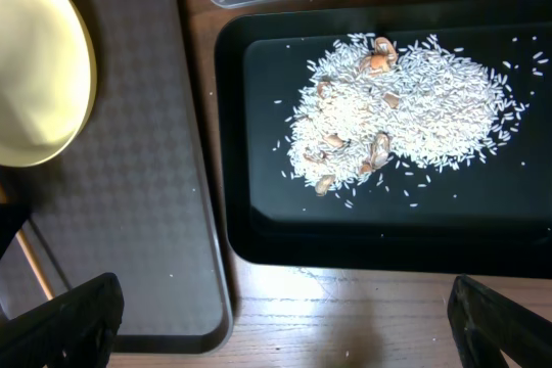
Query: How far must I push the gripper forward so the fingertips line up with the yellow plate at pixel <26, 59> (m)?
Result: about 0.245 m
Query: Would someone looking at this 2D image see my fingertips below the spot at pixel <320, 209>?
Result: yes
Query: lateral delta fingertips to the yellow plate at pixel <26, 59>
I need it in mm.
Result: 234 mm to the left
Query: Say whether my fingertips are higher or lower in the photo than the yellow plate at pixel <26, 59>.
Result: lower
